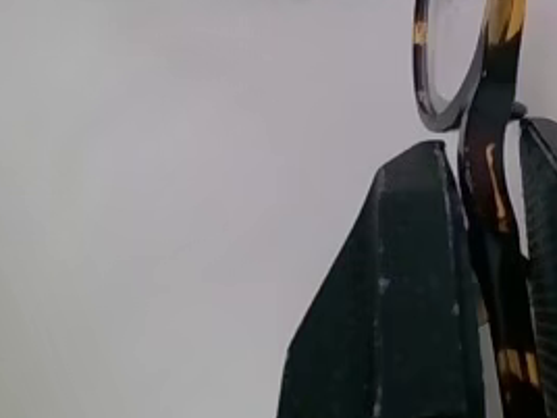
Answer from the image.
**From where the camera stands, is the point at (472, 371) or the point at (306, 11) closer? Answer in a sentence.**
Comparing the point at (472, 371) and the point at (306, 11), the smaller distance from the camera belongs to the point at (472, 371).

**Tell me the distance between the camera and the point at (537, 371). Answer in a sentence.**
From where the picture was taken, the point at (537, 371) is about 77 mm away.

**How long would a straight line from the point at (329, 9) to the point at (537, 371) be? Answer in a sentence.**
Going straight from the point at (329, 9) to the point at (537, 371) covers 116 mm.

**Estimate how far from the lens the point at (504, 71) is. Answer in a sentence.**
From where the picture was taken, the point at (504, 71) is about 88 mm away.

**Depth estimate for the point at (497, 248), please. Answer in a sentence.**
In this image, the depth of the point at (497, 248) is roughly 83 mm.

